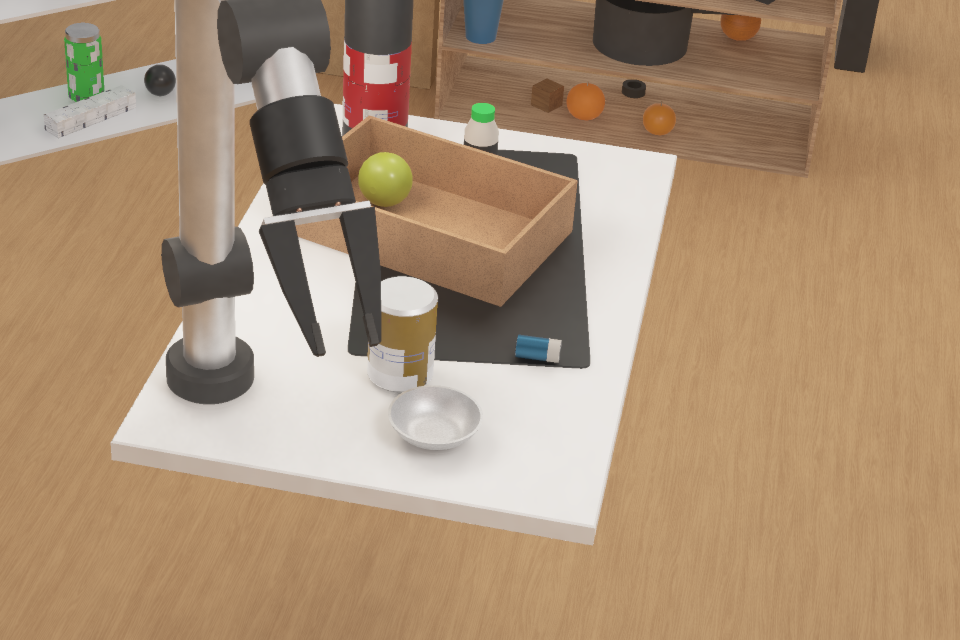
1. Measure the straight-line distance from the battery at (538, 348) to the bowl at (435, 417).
16 cm
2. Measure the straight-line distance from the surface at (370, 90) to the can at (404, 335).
52 cm
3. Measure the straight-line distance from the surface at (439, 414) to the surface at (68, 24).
235 cm
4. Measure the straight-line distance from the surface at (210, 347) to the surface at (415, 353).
22 cm
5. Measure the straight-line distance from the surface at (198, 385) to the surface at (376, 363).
19 cm
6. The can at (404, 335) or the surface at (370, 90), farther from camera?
the surface at (370, 90)
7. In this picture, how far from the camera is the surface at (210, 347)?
197 cm
